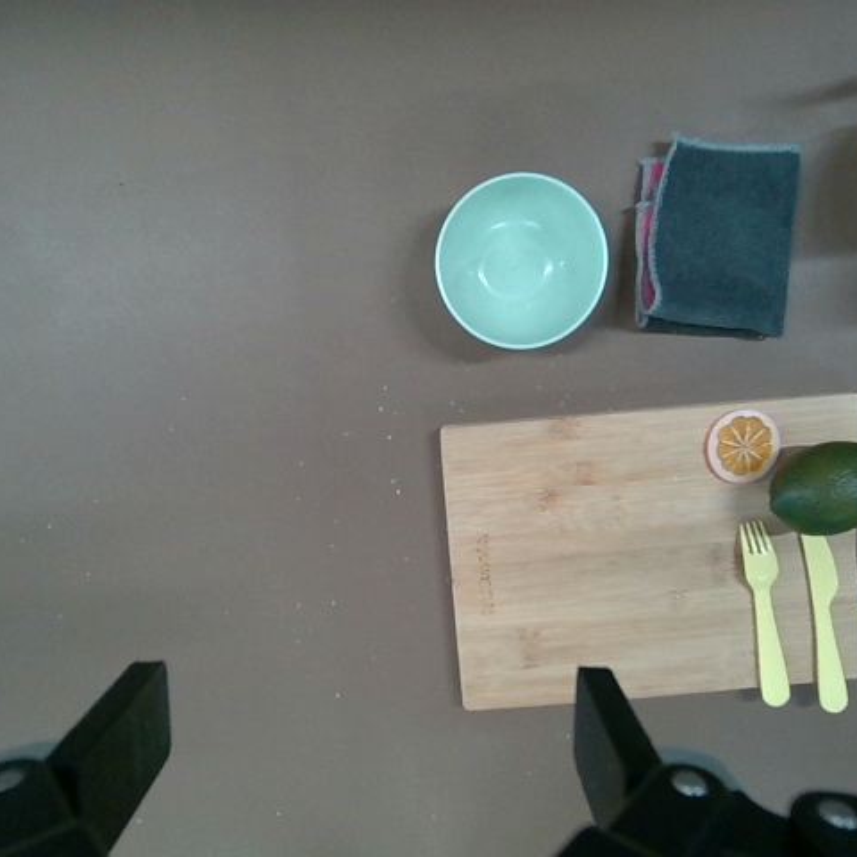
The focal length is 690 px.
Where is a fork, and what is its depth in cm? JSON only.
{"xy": [759, 554], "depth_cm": 53.5}
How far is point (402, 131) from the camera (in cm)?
51.3
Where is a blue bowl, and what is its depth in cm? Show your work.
Position in the image: (520, 249)
Opposite edges: (522, 174), (522, 349)
Size in pixels = 349 − 174 = 175 px
Actual size ≈ 12.1 cm
Depth = focal length × actual size / size in pixels = 690 × 12.1 / 175 = 47.7 cm
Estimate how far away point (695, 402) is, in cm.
53.9
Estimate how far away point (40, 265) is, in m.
0.530
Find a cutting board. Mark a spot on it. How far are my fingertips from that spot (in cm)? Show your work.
Where the fingertips would meet: pixel (378, 683), depth ≈ 16.4 cm
Cutting board: pixel (591, 525), depth ≈ 54.3 cm
Ahead = object depth − fingertip depth = 54.3 − 16.4 = 37.9 cm
Right of the fingertips ≈ 14.3 cm
Down from the fingertips ≈ 1.4 cm
Total distance = √(ahead² + right² + down²) = √(37.9² + 14.3² + 1.4²) = 40.5 cm
